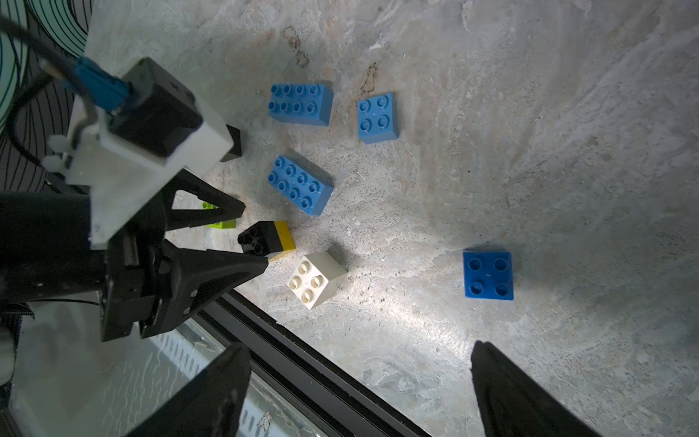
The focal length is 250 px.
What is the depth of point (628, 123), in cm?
16.4
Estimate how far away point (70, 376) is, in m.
0.438
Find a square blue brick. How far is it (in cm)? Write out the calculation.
Position in the image: (488, 274)
Edge pixels: (488, 250), (488, 299)
Size in the image = 299 - 250 = 49 px
True size ~ 3.3 cm
Distance from the camera = focal length * true size / size in the image = 250 * 3.3 / 49 = 16.8 cm
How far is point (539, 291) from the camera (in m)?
0.182
